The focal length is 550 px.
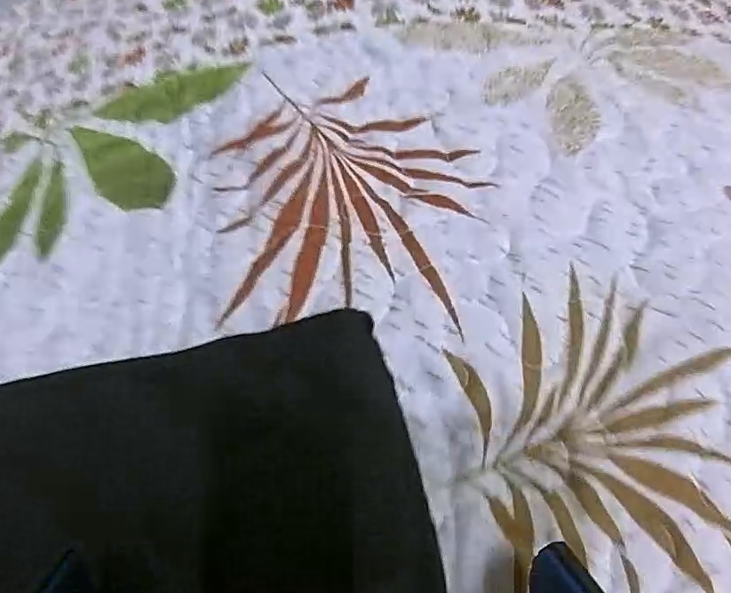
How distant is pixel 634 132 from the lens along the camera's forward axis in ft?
0.60

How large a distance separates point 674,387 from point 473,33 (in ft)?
0.52

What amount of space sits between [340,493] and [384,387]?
3.1 centimetres

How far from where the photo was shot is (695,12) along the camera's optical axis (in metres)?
0.22

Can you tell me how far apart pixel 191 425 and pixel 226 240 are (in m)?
0.06

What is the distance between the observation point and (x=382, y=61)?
0.20m

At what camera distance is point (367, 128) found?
0.19 m

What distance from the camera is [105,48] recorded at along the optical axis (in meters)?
0.24

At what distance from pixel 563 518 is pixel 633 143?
13.4 centimetres

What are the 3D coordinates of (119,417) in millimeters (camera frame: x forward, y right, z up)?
(143, -71, -33)

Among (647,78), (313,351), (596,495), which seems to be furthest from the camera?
(647,78)

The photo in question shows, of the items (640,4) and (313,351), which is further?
(640,4)

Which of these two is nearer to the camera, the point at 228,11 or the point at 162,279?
the point at 162,279

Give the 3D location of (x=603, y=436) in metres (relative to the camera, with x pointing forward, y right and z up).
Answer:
(0.134, 0.065, -0.035)

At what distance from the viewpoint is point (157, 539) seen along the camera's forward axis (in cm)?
12.5

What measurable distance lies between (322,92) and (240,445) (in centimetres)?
13.3

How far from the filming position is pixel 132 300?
16.7 centimetres

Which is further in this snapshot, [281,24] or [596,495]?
[281,24]

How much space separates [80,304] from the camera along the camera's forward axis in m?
0.17

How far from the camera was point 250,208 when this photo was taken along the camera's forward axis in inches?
6.98

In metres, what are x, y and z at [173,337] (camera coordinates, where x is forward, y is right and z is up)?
(0.160, -0.058, -0.012)

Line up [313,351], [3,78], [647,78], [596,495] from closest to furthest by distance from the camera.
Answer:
[596,495]
[313,351]
[647,78]
[3,78]
